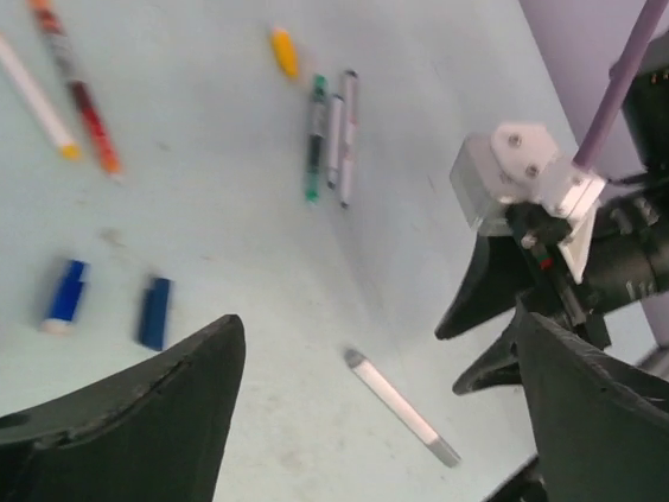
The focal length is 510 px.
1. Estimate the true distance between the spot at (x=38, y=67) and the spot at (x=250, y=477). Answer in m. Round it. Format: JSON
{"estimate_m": 0.27}
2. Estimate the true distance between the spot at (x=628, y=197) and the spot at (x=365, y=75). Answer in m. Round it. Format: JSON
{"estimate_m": 0.28}
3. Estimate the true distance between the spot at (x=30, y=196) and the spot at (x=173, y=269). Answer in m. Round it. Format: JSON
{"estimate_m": 0.08}
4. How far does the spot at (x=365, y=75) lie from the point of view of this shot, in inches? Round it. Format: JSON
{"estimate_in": 19}
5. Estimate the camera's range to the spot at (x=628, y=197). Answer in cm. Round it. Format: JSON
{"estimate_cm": 25}
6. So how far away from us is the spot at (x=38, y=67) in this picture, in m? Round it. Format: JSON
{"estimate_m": 0.32}
